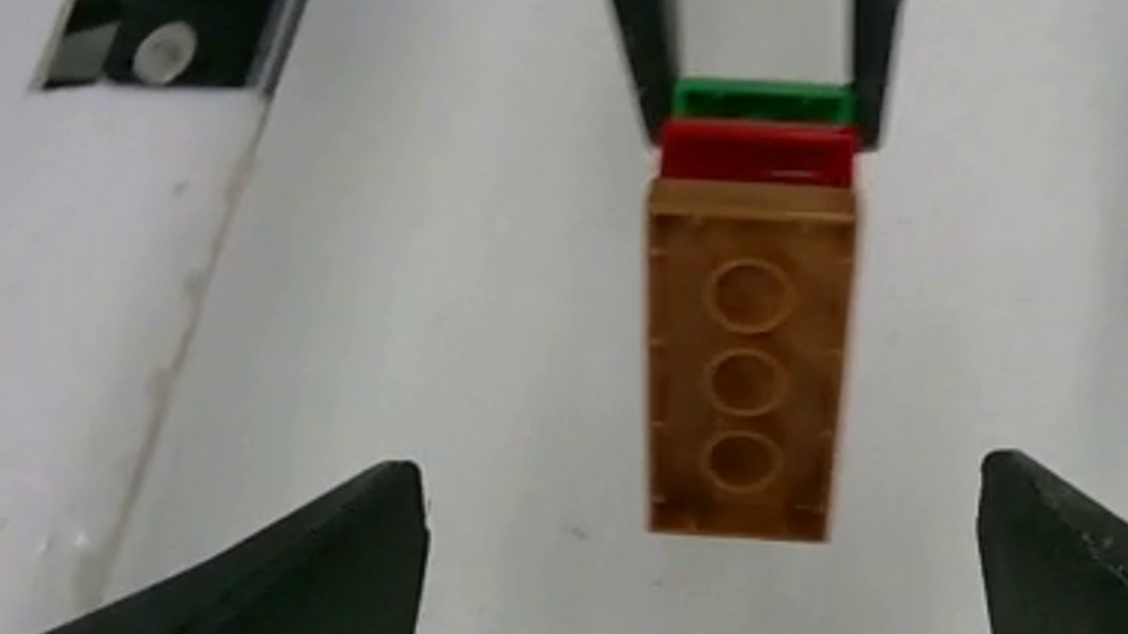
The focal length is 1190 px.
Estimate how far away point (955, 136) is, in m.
0.424
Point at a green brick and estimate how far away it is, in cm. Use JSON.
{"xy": [812, 103], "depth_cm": 21.1}
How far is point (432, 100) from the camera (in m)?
0.485
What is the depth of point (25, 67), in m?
0.547
